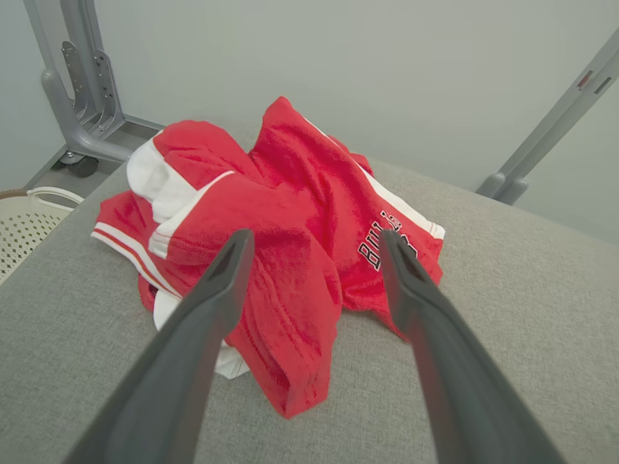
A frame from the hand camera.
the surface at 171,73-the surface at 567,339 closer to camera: surface at 567,339
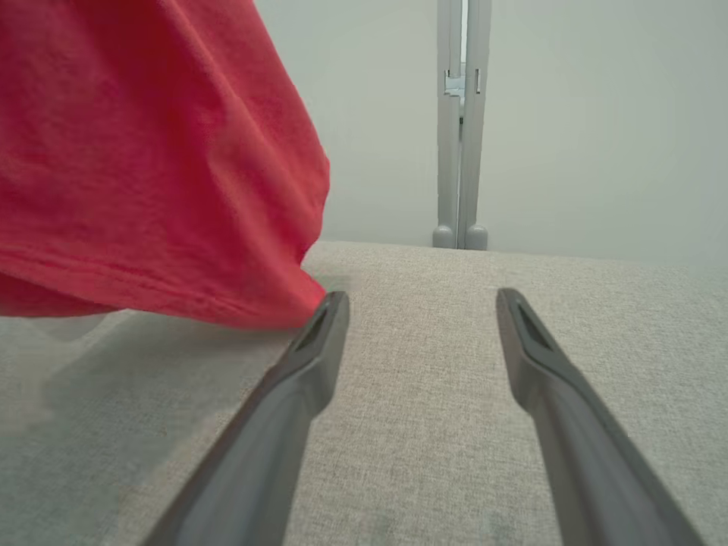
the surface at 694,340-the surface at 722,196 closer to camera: surface at 694,340
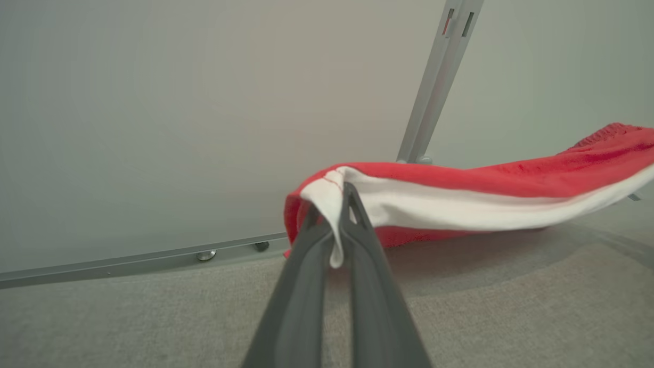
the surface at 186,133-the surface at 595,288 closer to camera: surface at 595,288
